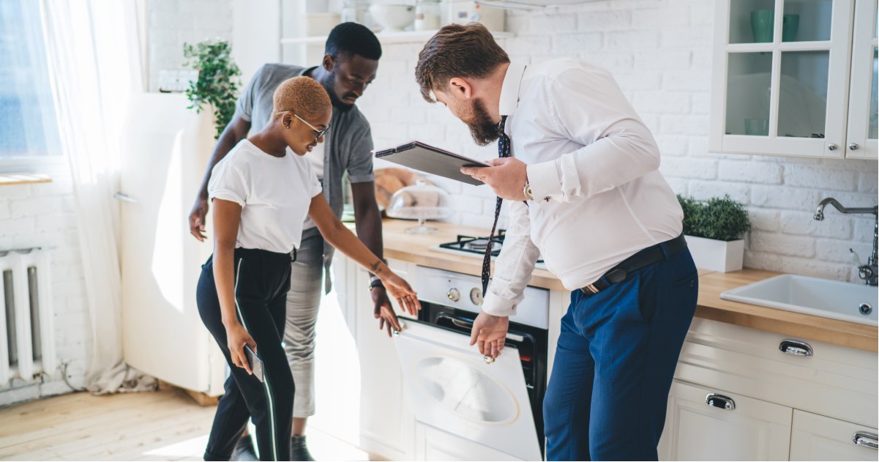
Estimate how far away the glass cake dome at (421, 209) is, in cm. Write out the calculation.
Edge pixels: (385, 209), (448, 208)
True size ≈ 26.1 cm
Size in pixels = √((448 - 385)² + (209 - 208)²) = 63 px
Focal length ≈ 800 px
Distance from the camera = focal length · true size / size in pixels = 800 · 26.1 / 63 = 331.4 cm
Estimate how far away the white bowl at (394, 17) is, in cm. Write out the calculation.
Edge pixels: (371, 16), (414, 16)
True size ≈ 17.6 cm
Size in pixels = 414 - 371 = 43 px
Distance from the camera = focal length · true size / size in pixels = 800 · 17.6 / 43 = 327.4 cm
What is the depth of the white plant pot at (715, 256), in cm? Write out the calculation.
Edge pixels: (687, 247), (744, 251)
True size ≈ 18.0 cm
Size in pixels = √((744 - 687)² + (251 - 247)²) = 57 px
Distance from the camera = focal length · true size / size in pixels = 800 · 18.0 / 57 = 252.6 cm
